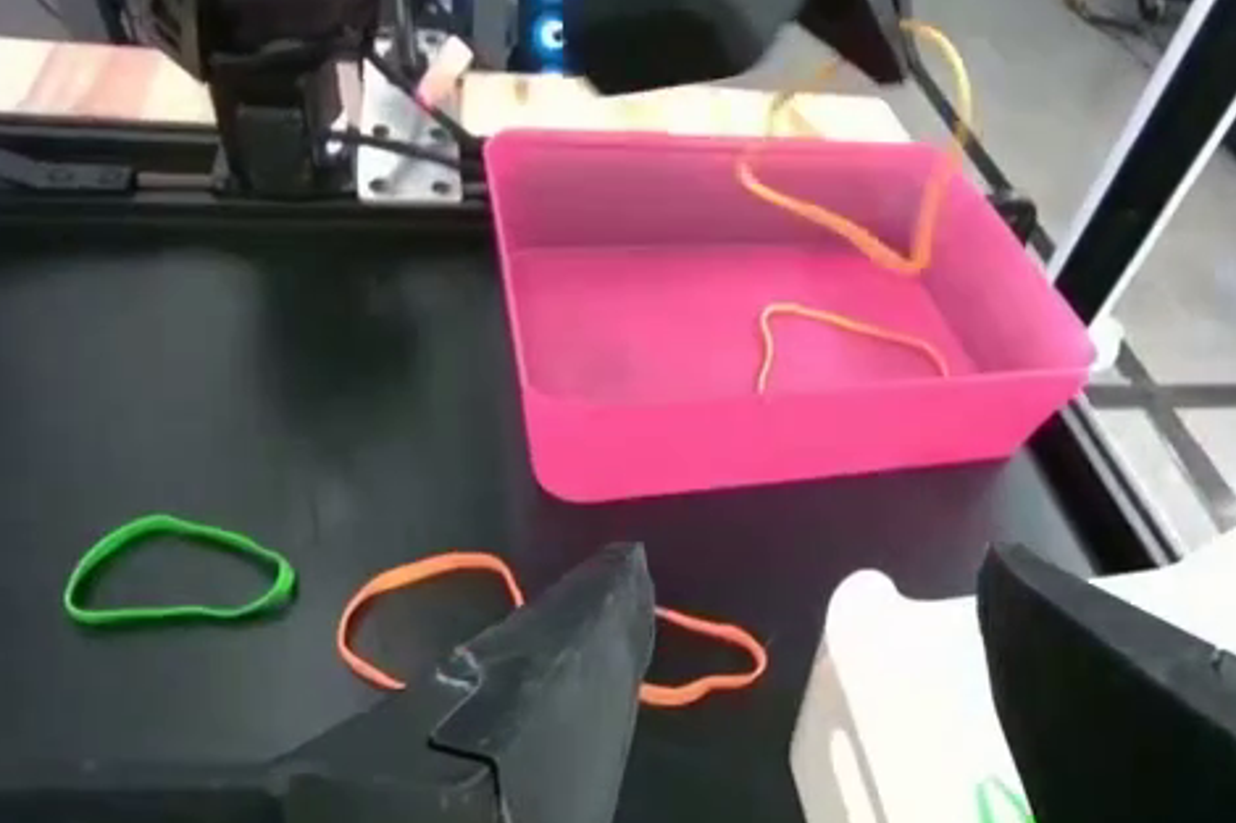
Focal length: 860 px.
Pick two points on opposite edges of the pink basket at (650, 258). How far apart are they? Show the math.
Real size: about 25.8 cm
Edges: (510, 321), (1036, 265)
Size in pixels = sqrt((1036 - 510)^2 + (321 - 265)^2) = 529 px
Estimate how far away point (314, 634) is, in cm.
29.3
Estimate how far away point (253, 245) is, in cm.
41.6
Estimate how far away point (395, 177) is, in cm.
43.9
